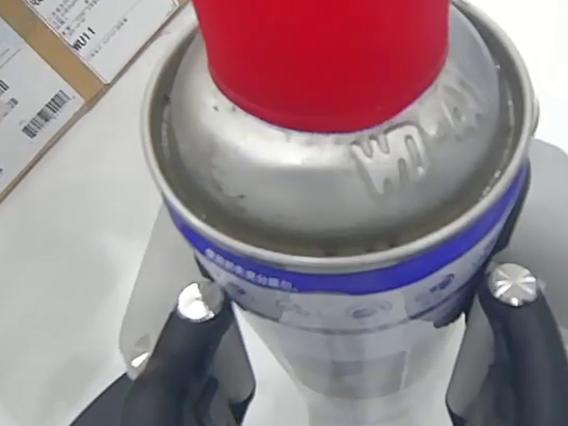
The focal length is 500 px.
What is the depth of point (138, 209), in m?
0.27
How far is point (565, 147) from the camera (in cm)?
24.5
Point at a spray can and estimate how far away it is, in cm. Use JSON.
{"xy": [338, 131], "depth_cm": 6.7}
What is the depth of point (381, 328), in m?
0.09
